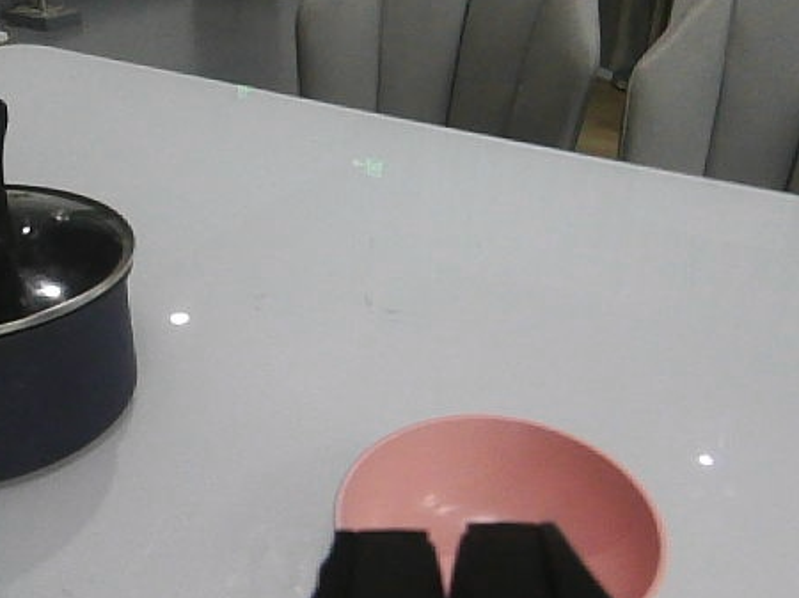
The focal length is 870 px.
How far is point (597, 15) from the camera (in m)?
1.246
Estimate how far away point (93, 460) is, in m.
0.448
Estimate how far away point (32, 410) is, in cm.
41.3
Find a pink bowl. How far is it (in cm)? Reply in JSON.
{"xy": [441, 474], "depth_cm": 40.7}
